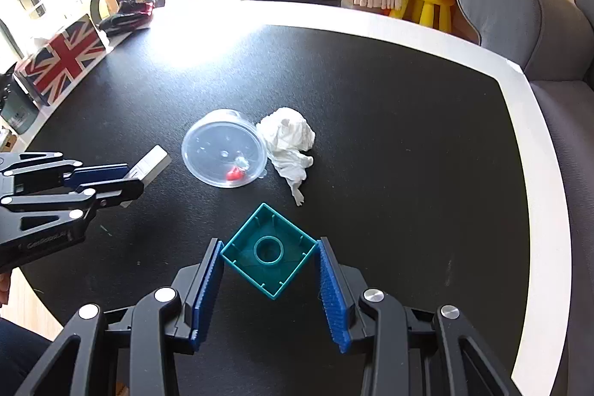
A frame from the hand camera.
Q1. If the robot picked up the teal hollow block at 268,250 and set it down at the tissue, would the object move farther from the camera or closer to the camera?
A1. Farther.

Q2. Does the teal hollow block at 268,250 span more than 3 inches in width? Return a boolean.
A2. False

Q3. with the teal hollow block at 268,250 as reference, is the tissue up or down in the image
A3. Up.

